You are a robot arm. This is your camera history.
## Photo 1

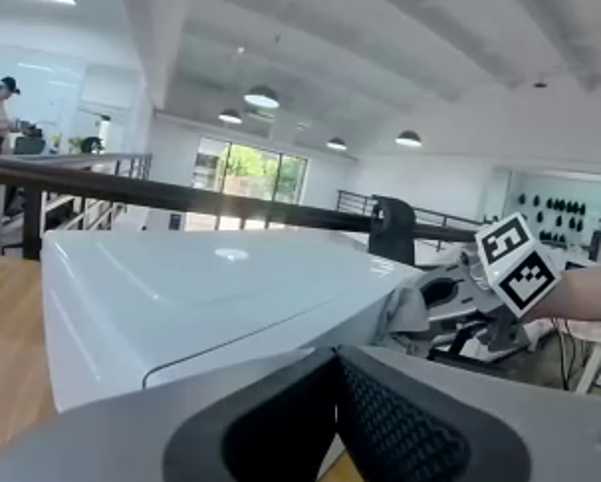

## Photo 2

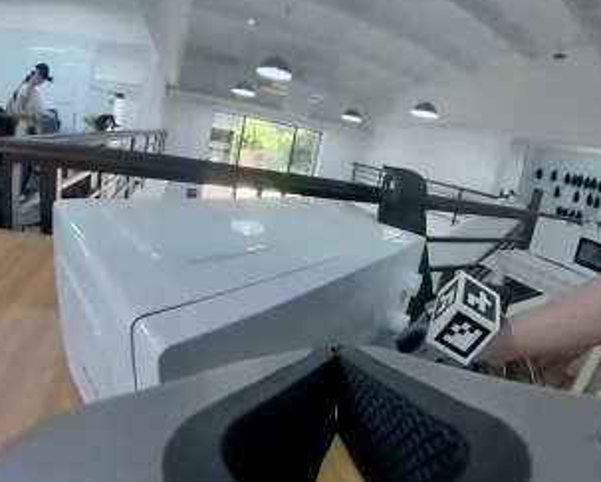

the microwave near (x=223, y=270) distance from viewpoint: 0.24 meters
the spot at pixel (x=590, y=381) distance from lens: 1.17 meters
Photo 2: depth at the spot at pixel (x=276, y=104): 5.36 meters
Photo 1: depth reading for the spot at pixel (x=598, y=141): 3.18 meters
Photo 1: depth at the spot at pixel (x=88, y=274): 0.23 meters
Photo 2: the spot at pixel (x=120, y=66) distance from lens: 4.08 meters
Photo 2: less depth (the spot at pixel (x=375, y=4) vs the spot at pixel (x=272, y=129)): the spot at pixel (x=375, y=4)
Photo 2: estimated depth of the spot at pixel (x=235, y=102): 5.11 meters
